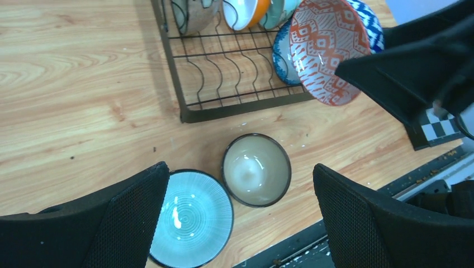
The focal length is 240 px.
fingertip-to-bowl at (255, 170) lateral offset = Right 2.3 cm.
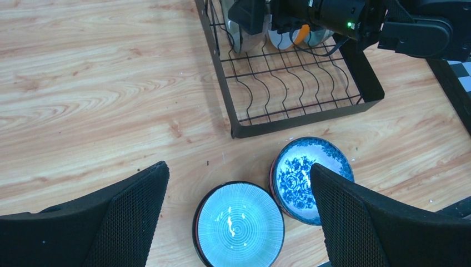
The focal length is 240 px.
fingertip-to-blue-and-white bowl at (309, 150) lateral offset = Right 10.3 cm.
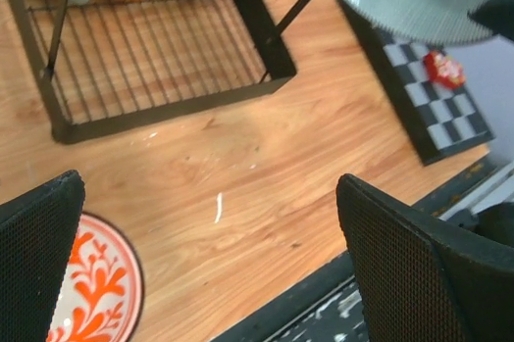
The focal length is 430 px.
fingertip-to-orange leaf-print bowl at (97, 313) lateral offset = Left 9.0 cm.
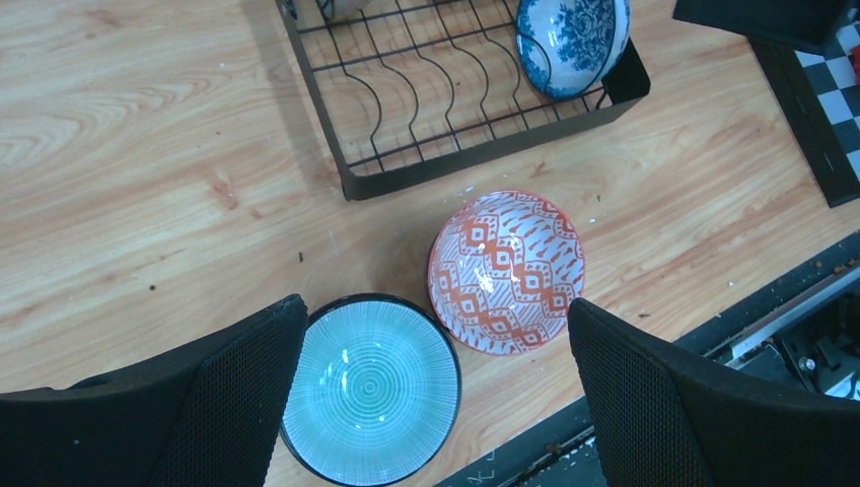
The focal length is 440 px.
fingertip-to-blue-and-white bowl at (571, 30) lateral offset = Right 12.3 cm.
